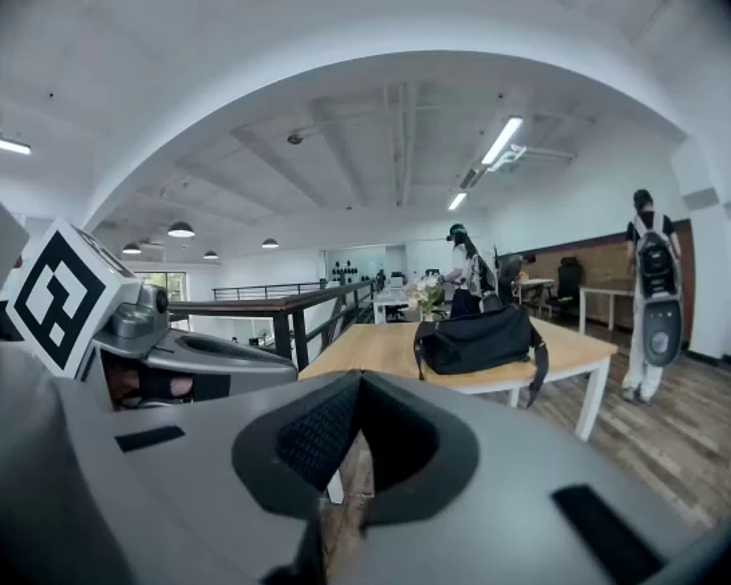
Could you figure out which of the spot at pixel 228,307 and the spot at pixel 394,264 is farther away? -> spot at pixel 394,264
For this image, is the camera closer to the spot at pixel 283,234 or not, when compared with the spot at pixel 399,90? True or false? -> false
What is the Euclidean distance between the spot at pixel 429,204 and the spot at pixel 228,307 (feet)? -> 18.8
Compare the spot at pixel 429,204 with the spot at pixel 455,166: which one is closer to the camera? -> spot at pixel 455,166
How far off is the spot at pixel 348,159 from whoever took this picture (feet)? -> 12.0
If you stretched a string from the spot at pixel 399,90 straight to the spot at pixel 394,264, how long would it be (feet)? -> 13.2
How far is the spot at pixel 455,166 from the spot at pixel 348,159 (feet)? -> 7.9
